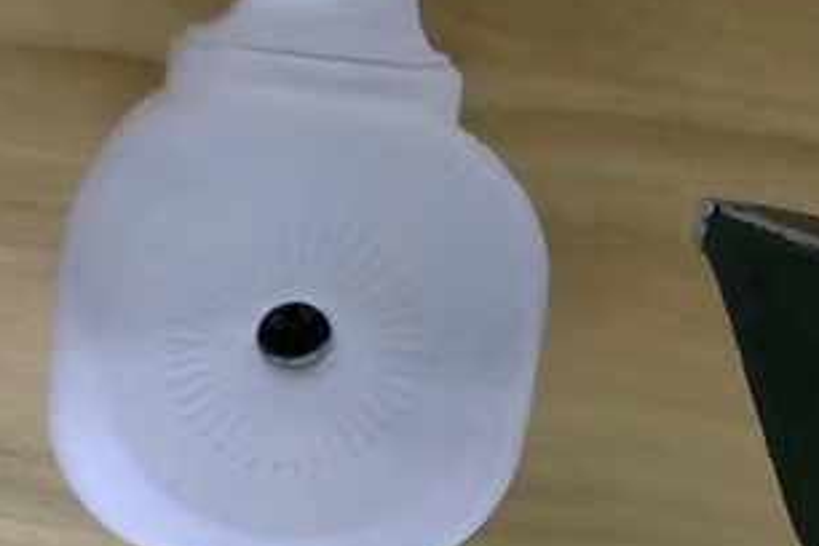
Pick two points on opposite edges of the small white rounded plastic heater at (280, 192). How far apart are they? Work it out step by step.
Real size ≈ 4.7 cm
Endpoints: (91, 174), (535, 218)
Size in the image = √((535 − 91)² + (218 − 174)²) = 446 px
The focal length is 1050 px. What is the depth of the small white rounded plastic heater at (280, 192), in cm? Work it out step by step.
Depth = focal length × real size / size in the image = 1050 × 4.7 / 446 = 11.1 cm
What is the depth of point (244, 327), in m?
0.108
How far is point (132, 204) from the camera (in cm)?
11.0
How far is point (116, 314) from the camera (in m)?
0.110
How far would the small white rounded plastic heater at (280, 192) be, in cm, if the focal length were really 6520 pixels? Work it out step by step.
Depth = focal length × real size / size in the image = 6520 × 4.7 / 446 = 68.7 cm
